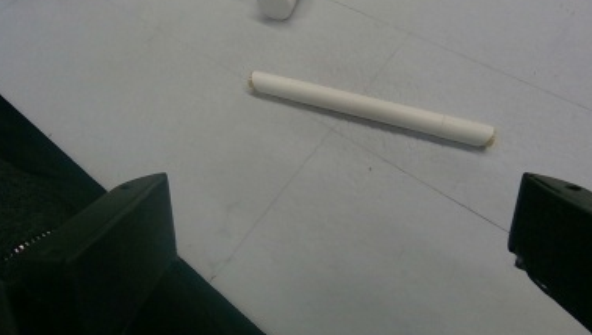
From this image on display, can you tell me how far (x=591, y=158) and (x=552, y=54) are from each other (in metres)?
0.075

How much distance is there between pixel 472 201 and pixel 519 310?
0.180 feet

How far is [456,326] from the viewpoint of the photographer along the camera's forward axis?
0.154 meters

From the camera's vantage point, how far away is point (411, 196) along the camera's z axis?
182mm

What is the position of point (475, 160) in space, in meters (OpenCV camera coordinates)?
(0.100, -0.004, 0.185)

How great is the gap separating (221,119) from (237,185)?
1.90 inches

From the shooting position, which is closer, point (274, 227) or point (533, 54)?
point (274, 227)

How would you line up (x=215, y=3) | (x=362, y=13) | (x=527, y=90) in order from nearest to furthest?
(x=527, y=90) < (x=362, y=13) < (x=215, y=3)

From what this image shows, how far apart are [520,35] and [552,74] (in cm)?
3.5

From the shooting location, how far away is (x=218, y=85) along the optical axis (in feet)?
0.763

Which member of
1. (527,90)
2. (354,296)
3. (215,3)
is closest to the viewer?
(354,296)

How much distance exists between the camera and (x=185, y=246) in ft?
0.617

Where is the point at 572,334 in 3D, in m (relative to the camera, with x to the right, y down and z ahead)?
(0.123, 0.074, 0.146)

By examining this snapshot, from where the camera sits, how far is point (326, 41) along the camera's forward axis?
0.236m

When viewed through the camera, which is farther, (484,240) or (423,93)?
(423,93)

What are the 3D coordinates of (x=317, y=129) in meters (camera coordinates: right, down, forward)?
(0.013, -0.023, 0.207)

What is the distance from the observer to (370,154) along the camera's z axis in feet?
0.642

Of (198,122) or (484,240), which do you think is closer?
(484,240)

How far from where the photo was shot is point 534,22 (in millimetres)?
220

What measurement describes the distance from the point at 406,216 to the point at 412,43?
122mm

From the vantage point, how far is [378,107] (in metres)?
0.196

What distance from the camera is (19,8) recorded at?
0.975ft

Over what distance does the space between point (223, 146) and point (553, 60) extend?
0.214 m
